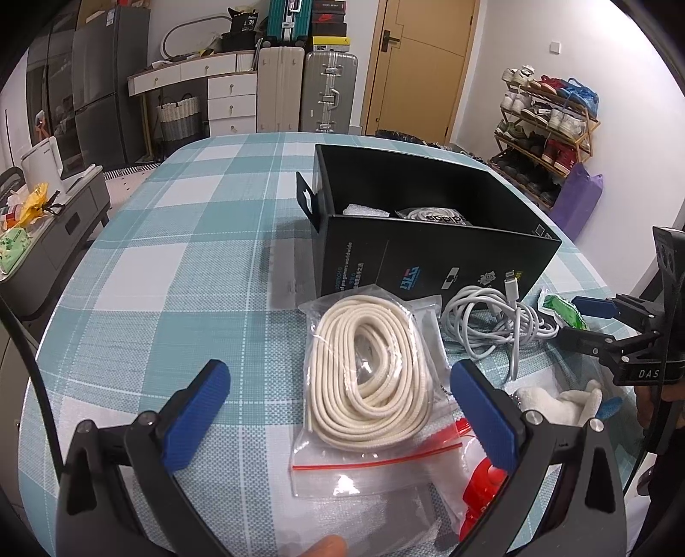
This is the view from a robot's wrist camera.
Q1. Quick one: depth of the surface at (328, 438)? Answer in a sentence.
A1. The range from the camera to the surface at (328, 438) is 10.5 centimetres.

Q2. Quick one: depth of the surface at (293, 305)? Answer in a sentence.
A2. The range from the camera to the surface at (293, 305) is 17.4 centimetres.

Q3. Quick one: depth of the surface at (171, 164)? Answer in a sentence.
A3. The range from the camera to the surface at (171, 164) is 33.5 centimetres.

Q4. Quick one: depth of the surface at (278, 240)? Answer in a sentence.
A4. The range from the camera to the surface at (278, 240) is 22.1 centimetres.

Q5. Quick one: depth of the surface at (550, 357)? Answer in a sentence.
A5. The range from the camera to the surface at (550, 357) is 16.6 centimetres.

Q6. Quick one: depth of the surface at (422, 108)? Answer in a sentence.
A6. The range from the camera to the surface at (422, 108) is 193.9 centimetres.

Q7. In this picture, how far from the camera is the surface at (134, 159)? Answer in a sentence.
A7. Seen from the camera, the surface at (134, 159) lies at a depth of 159.7 centimetres.

